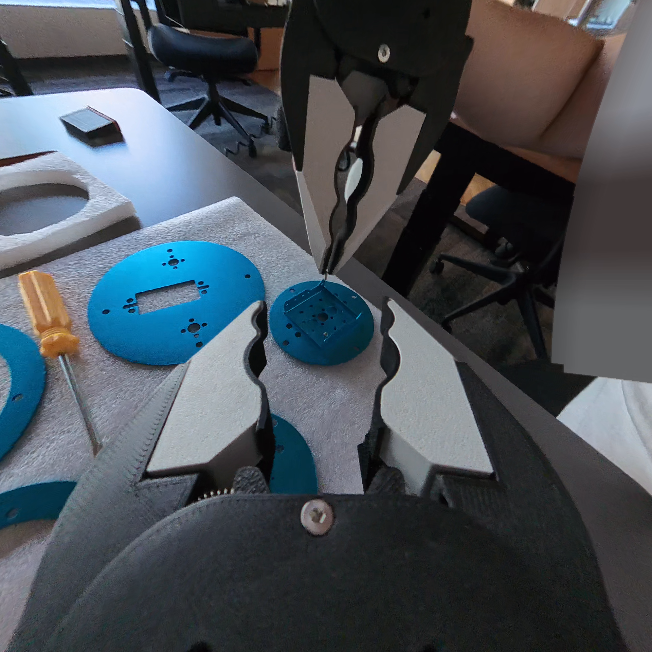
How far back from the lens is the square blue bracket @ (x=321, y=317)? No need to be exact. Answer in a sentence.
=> The estimated depth of the square blue bracket @ (x=321, y=317) from the camera is 21 centimetres.
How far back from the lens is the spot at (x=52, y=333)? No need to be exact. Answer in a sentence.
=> The estimated depth of the spot at (x=52, y=333) from the camera is 16 centimetres.
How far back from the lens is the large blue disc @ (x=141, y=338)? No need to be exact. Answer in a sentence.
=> The estimated depth of the large blue disc @ (x=141, y=338) from the camera is 18 centimetres.
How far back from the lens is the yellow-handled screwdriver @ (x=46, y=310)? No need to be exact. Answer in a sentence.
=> The estimated depth of the yellow-handled screwdriver @ (x=46, y=310) from the camera is 17 centimetres.
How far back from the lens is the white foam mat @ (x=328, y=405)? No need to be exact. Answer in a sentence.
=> The estimated depth of the white foam mat @ (x=328, y=405) from the camera is 18 centimetres.
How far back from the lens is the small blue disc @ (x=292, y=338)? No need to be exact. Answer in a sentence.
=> The estimated depth of the small blue disc @ (x=292, y=338) from the camera is 20 centimetres.
